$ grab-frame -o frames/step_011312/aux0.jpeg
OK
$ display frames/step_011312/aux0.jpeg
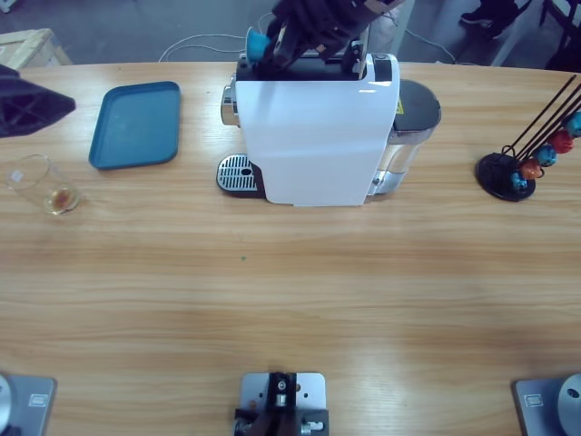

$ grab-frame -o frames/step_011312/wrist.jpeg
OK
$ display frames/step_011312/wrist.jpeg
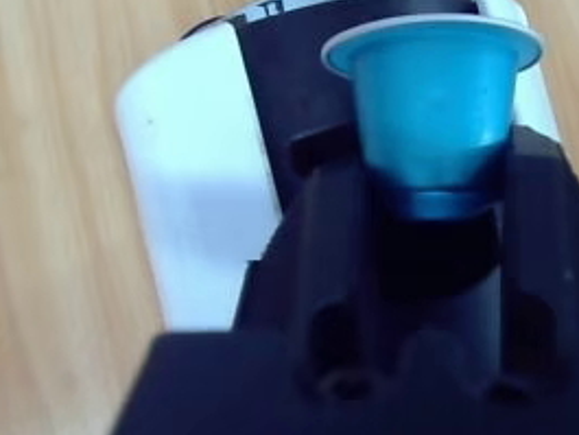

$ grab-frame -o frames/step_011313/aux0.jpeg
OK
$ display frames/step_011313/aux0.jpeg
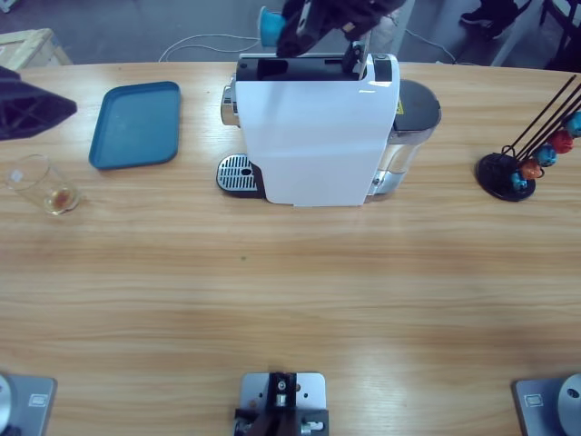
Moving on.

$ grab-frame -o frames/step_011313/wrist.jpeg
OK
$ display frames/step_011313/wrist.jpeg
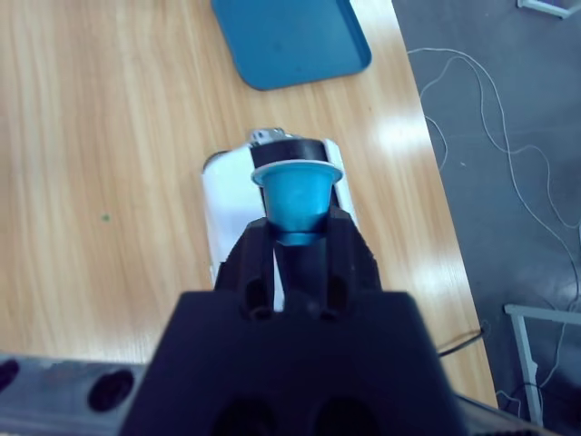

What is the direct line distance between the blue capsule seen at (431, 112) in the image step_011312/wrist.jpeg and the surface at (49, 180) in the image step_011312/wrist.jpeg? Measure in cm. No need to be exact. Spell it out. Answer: Twenty-seven centimetres.
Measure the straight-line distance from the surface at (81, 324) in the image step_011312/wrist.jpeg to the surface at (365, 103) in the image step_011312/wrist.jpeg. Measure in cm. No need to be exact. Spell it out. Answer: Twenty-six centimetres.
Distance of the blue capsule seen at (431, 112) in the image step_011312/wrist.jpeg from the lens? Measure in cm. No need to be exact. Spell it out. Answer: Nine centimetres.
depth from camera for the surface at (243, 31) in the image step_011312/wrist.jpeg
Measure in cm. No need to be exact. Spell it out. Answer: Twelve centimetres.
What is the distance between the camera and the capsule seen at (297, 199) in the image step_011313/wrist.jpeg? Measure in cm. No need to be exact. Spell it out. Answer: Nine centimetres.
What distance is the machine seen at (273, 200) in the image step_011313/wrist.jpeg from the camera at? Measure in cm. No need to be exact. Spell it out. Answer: Nine centimetres.
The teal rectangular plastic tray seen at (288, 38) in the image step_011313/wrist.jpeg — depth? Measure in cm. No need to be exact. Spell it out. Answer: Forty-two centimetres.
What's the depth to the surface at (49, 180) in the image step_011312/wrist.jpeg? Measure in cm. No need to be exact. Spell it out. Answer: Thirty-three centimetres.
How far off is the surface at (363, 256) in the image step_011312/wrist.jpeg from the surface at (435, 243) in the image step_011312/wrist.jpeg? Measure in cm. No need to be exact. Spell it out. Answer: Three centimetres.
